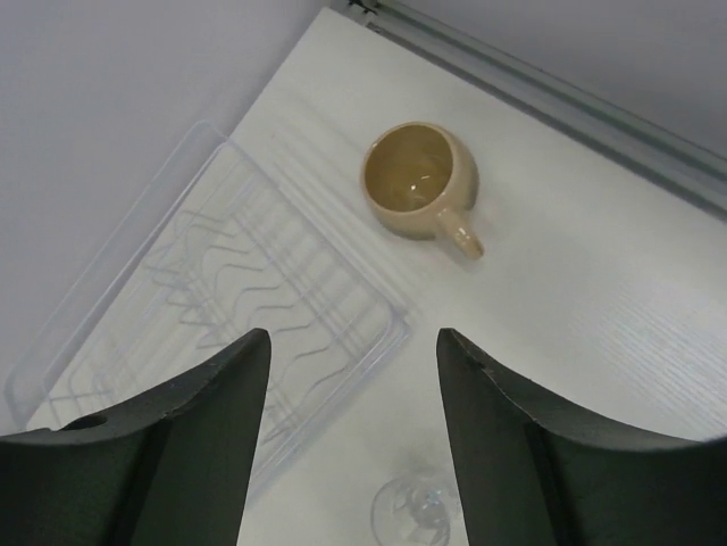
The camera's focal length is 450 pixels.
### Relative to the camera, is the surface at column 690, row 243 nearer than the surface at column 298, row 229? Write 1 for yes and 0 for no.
1

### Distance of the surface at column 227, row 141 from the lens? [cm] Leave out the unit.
58.4

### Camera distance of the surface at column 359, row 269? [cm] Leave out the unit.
47.6

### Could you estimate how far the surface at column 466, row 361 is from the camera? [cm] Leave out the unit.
11.2

